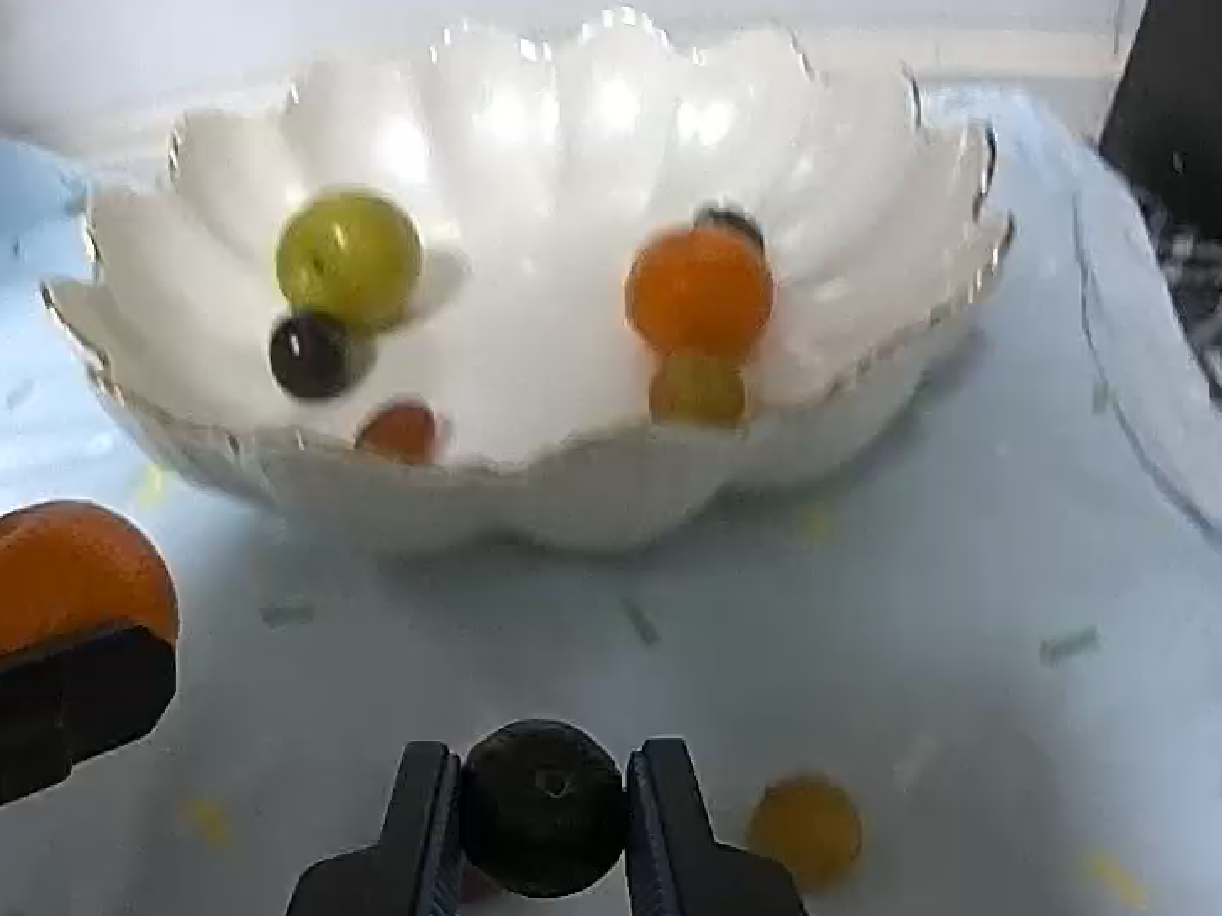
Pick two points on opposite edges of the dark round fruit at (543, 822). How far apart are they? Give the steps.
Real size ≈ 2.1 cm
Opposite edges: (543, 720), (543, 898)
Size in pixels = 898 - 720 = 178 px
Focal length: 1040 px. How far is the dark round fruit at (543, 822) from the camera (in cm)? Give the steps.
Depth = focal length × real size / size in pixels = 1040 × 2.1 / 178 = 12.3 cm
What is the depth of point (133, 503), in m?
0.29
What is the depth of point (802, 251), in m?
0.33
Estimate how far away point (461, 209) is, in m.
0.40
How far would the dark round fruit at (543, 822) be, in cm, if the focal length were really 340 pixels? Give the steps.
Depth = focal length × real size / size in pixels = 340 × 2.1 / 178 = 4.0 cm
